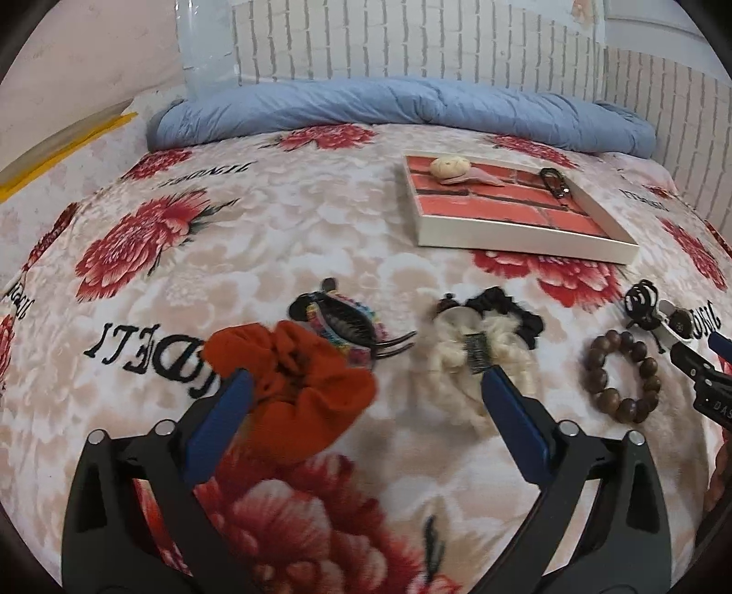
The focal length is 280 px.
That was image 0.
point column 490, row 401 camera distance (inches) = 4
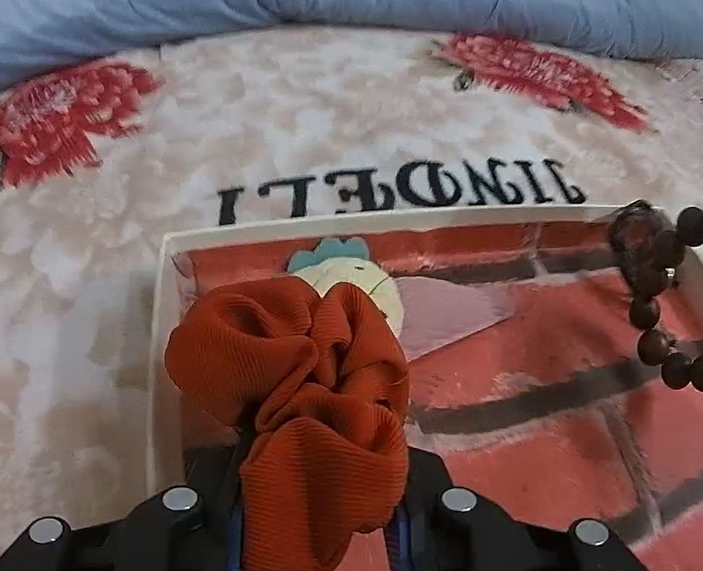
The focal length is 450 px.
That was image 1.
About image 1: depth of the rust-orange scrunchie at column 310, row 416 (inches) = 3
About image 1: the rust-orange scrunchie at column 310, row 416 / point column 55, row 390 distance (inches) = 6
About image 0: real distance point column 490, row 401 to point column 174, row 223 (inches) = 17
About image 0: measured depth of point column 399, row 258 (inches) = 11
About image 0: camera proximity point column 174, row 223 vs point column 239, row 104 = point column 174, row 223
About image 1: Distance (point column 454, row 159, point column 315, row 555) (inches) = 12
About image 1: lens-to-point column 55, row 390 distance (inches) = 7
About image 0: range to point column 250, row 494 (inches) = 4
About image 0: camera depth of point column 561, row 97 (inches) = 28
